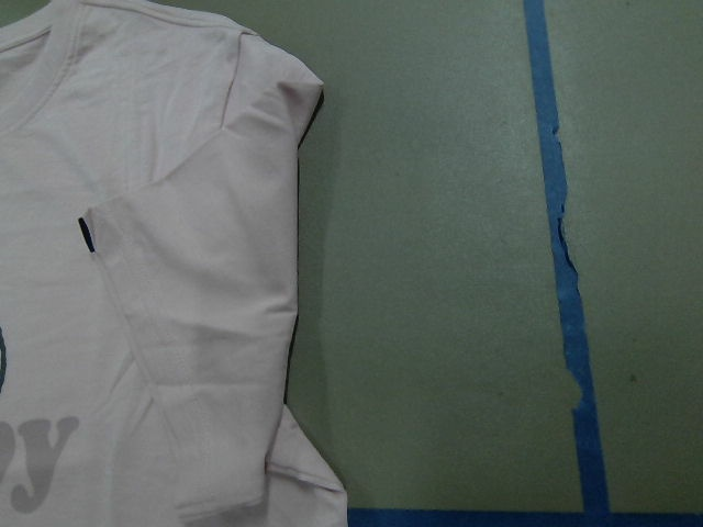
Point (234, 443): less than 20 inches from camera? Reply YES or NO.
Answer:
YES
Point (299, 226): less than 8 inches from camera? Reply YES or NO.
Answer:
NO
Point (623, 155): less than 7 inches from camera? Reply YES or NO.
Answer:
NO
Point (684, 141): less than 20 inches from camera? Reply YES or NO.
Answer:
YES
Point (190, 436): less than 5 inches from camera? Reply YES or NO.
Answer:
NO
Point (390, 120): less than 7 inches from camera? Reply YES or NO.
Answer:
NO
